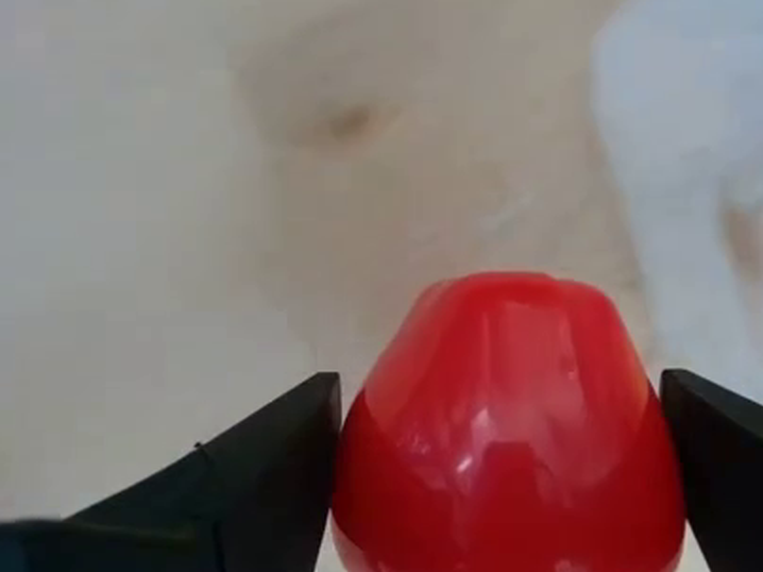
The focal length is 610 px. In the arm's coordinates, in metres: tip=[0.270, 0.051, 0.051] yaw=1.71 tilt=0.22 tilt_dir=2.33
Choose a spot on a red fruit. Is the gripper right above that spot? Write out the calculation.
Red fruit: at (510, 512)
Spot straight below the gripper: (500, 395)
Error right in the image ≈ -0.007 m
Error up in the image ≈ -0.001 m
Image right, in the arm's axes = (cos(yaw), sin(yaw)) = (cos(1.71), sin(1.71)) = (-0.139, 0.990)
Image up, in the arm's axes = (-sin(yaw), cos(yaw)) = (-0.990, -0.139)
Move = error right × image right + error up × image up = -0.007 × (-0.139, 0.990) + (-0.001) × (-0.990, -0.139) = (0.002, -0.007) m
New position = tip + move = (0.270, 0.051) + (0.002, -0.007) = (0.272, 0.044) m
Length of the move = √(0.002² + (-0.007)²) = 0.007 m
Lined up (within 0.02 m)? 0.007 < 0.02, so yes
